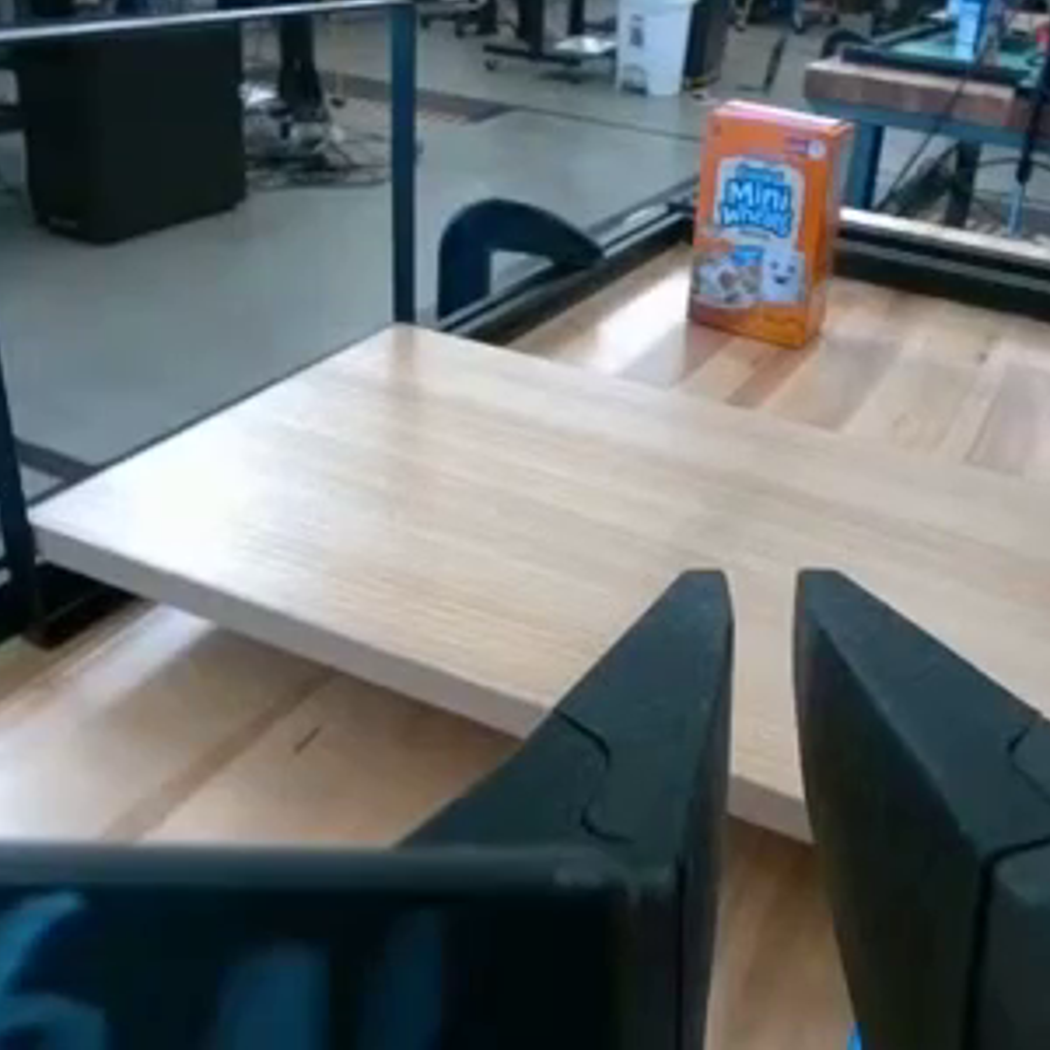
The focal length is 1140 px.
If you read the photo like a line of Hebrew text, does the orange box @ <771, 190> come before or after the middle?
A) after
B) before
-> B
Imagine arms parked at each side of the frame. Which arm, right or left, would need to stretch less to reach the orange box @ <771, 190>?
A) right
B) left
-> A
